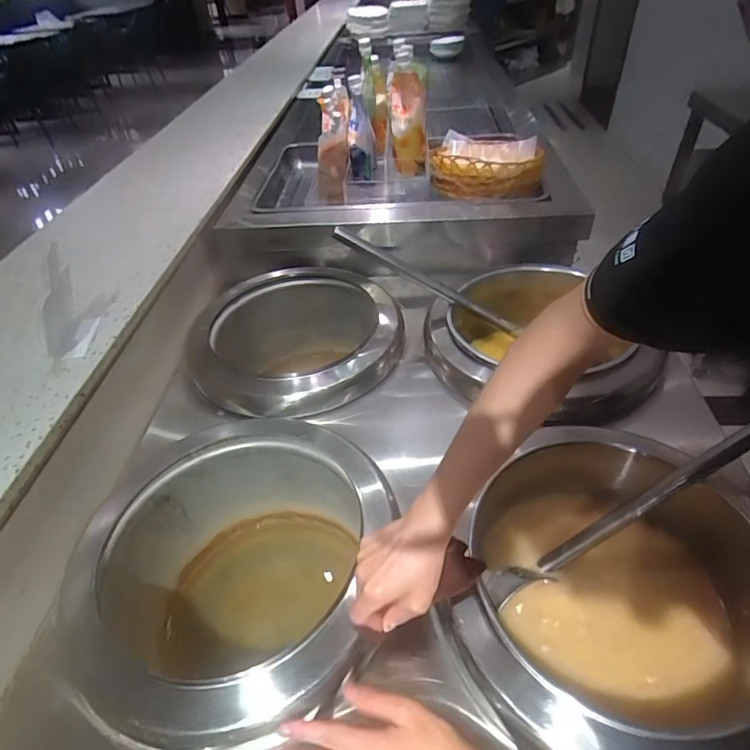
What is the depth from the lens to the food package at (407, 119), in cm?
88.7
